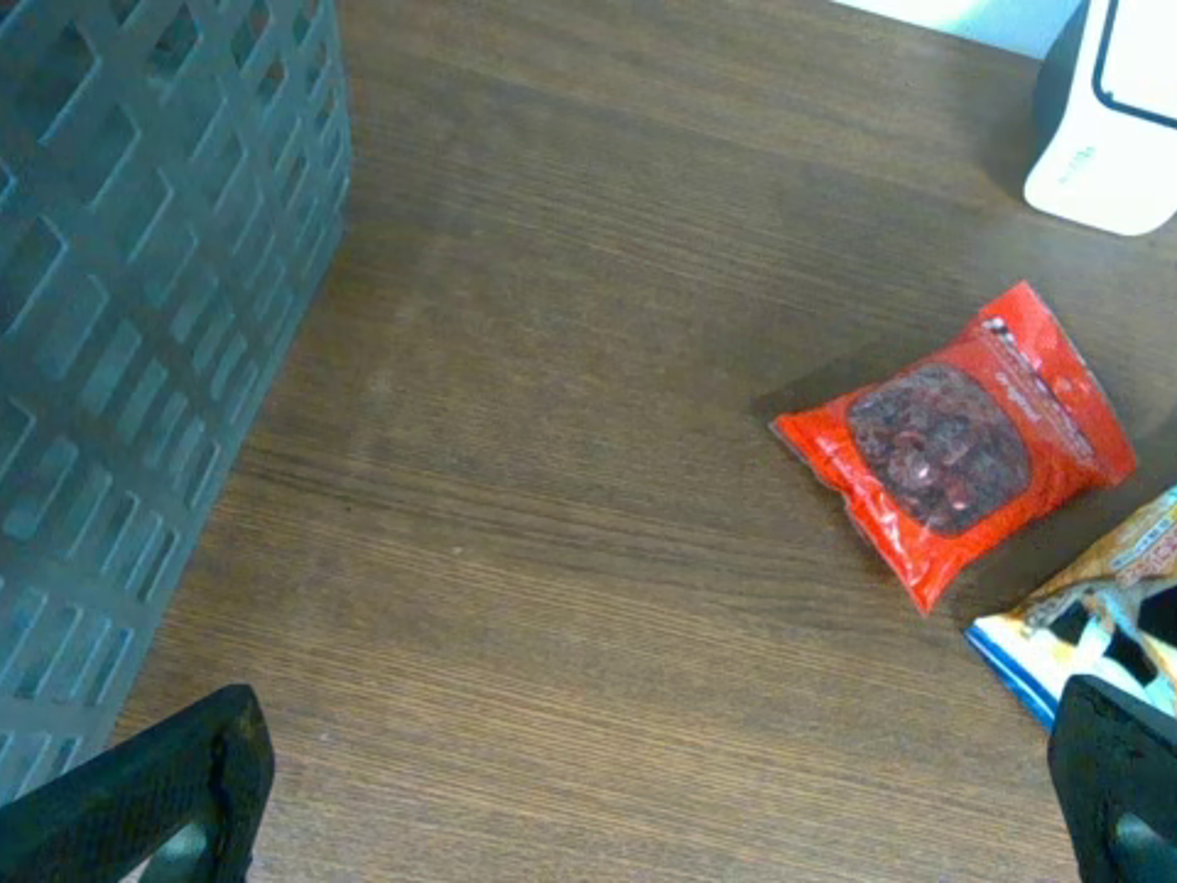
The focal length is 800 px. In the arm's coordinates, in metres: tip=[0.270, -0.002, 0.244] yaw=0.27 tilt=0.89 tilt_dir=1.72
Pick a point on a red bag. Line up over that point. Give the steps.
Red bag: at (955, 450)
Where the gripper would land: (569, 781)
Error right in the picture ≈ 0.173 m
Error up in the picture ≈ 0.148 m
Picture right, in the arm's axes = (cos(yaw), sin(yaw)) = (cos(0.27), sin(0.27)) = (0.964, 0.267)
Picture up, in the arm's axes = (-sin(yaw), cos(yaw)) = (-0.267, 0.964)
Move = error right * picture right + error up * picture up = 0.173 * (0.964, 0.267) + 0.148 * (-0.267, 0.964) = (0.127, 0.189) m
New position = tip + move = (0.270, -0.002) + (0.127, 0.189) = (0.397, 0.187) m
Distance to move = sqrt(0.127^2 + 0.189^2) = 0.228 m
Lined up to begin with (within 0.02 m)? 0.228 >= 0.02, so no
